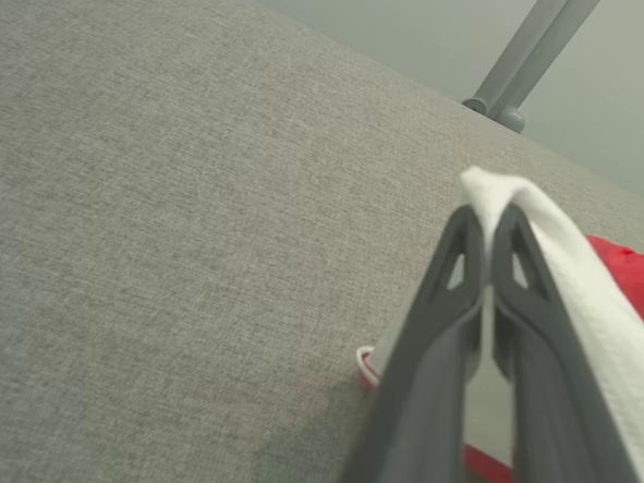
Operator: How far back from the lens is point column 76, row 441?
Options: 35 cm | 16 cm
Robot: 16 cm
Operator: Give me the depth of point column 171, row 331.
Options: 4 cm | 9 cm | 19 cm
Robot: 19 cm
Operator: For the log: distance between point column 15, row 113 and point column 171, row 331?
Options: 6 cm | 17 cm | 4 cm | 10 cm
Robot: 10 cm
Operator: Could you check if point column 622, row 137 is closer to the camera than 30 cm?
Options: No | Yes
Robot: No
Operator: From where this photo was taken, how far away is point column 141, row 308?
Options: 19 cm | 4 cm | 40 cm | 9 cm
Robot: 19 cm
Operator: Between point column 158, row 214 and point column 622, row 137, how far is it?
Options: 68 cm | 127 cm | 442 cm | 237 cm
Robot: 68 cm
